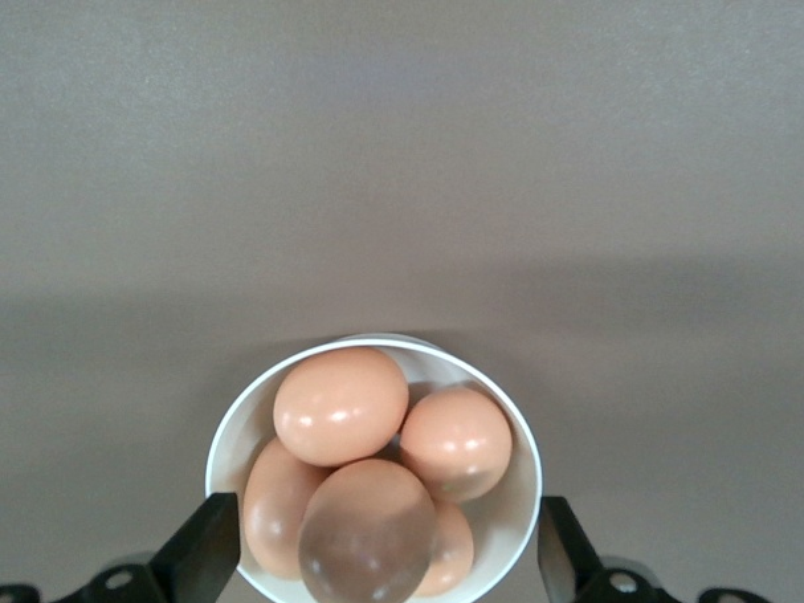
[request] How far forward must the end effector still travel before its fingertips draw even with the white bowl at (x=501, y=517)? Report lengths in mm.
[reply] 27
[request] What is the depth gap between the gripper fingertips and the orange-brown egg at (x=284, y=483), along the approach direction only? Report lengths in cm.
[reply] 1.6
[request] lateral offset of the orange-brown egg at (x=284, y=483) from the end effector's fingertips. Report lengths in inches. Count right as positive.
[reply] -1.5
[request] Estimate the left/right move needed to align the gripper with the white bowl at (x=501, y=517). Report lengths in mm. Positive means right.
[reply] 39
